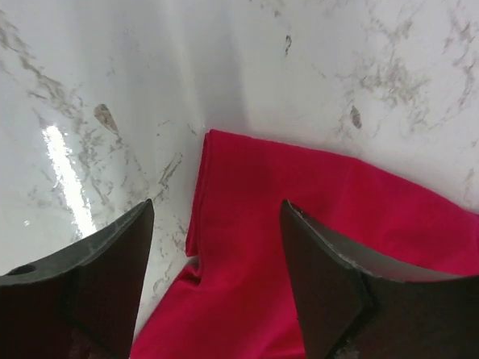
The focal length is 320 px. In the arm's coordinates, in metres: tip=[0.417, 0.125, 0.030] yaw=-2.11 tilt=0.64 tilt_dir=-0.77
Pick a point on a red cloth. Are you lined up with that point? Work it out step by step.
Red cloth: at (227, 308)
Going straight down, the gripper lands at: (213, 205)
Offset right in the picture ≈ 0.007 m
Offset up in the picture ≈ -0.060 m
Picture right, in the arm's axes = (cos(yaw), sin(yaw)) = (cos(-2.11), sin(-2.11)) = (-0.513, -0.858)
Picture up, in the arm's axes = (-sin(yaw), cos(yaw)) = (0.858, -0.513)
Move = offset right × picture right + offset up × picture up = 0.007 × (-0.513, -0.858) + (-0.060) × (0.858, -0.513) = (-0.055, 0.025) m
Target = tip + move = (0.417, 0.125) + (-0.055, 0.025) = (0.362, 0.150) m
Length of the move = √((-0.055)² + 0.025²) = 0.060 m
Lined up (within 0.02 m)? 0.060 ≥ 0.02, so no
